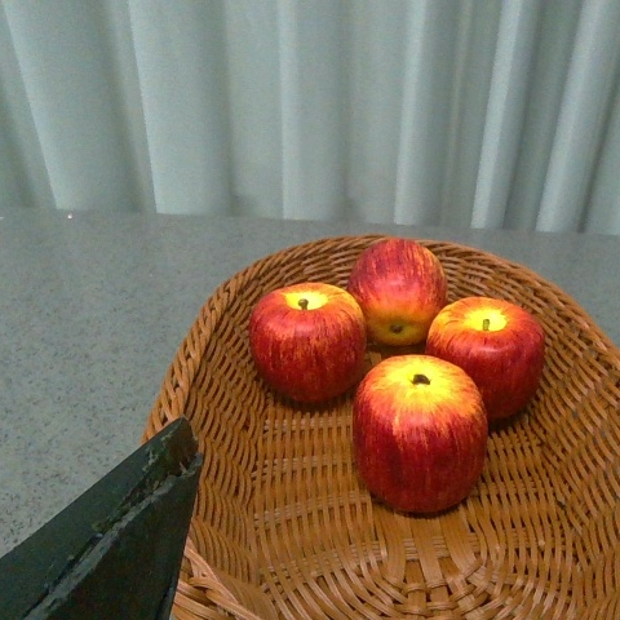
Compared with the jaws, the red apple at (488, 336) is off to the right.
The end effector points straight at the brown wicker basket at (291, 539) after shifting 3.8 centimetres left and 13.9 centimetres down.
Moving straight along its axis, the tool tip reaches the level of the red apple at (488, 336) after 16.2 centimetres.
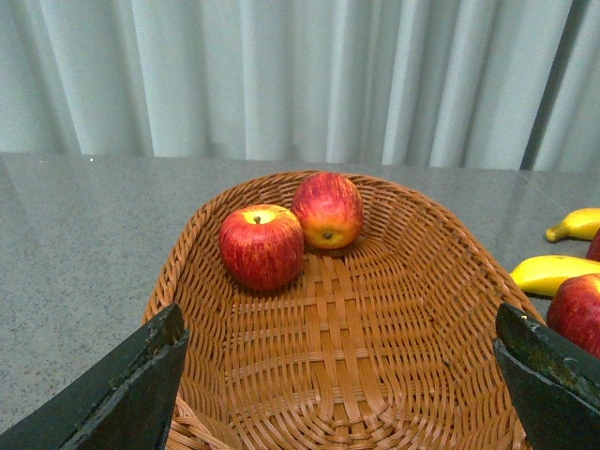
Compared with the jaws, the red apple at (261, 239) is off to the left.
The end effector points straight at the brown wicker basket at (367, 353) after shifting 4.0 centimetres right and 14.0 centimetres down.
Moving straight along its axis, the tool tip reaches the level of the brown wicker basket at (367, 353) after 11.0 centimetres.
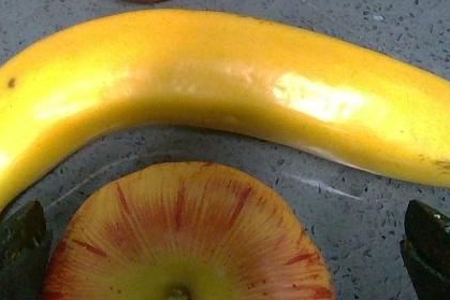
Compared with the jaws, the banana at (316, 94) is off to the right.
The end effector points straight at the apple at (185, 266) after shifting 0.8 centimetres left and 0.1 centimetres down.
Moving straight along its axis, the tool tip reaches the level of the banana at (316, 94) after 4.1 centimetres.
